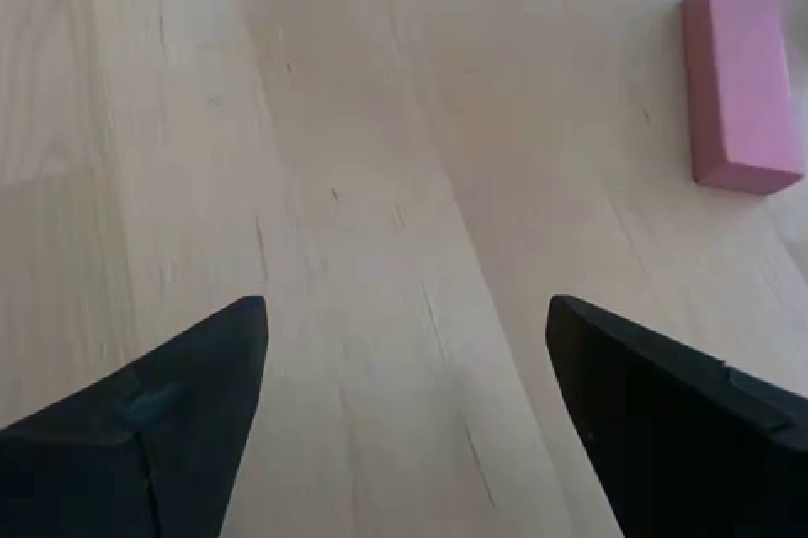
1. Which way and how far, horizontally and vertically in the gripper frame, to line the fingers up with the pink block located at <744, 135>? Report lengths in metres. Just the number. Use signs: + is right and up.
(0.103, 0.027)
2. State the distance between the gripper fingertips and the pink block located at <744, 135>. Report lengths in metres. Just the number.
0.124
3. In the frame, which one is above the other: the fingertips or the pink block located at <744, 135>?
the pink block located at <744, 135>
